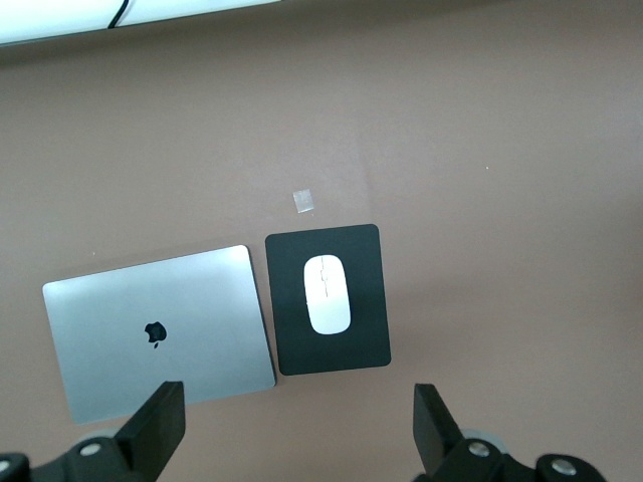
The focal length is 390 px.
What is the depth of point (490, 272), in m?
0.559
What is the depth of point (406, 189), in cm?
55.5
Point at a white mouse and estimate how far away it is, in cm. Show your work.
Pixel: (327, 293)
Edges: (321, 255), (332, 333)
Apparent span = √((332 - 321)² + (333 - 255)²) = 79 px
Real span ≈ 11.2 cm
Depth = focal length × real span / apparent span = 390 × 11.2 / 79 = 55.3 cm
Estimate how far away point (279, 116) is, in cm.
55.2
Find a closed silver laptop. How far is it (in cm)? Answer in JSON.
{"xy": [162, 332], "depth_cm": 55.6}
